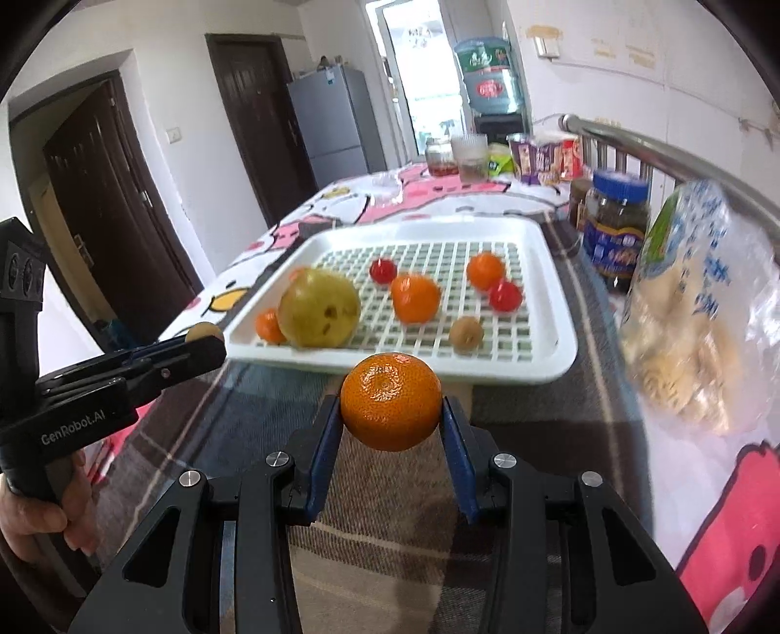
<question>Which vertical line of a 3x3 composition grid lies closer to the white tray at [551, 361]: left or right?</question>
<answer>right</answer>
<question>If the white tray at [551, 361] were shoved to the right across the picture, would it head toward the edge or the middle?</question>
<answer>the edge</answer>
<question>In a list sorted by increasing x-coordinate, would an object exactly at the image centre come before or after the tangerine at [269, 326]?</question>
<answer>after</answer>
<question>If I pad the canvas so the tangerine at [269, 326] ends up centred, which side needs the extra padding, left or right?</question>
<answer>left</answer>
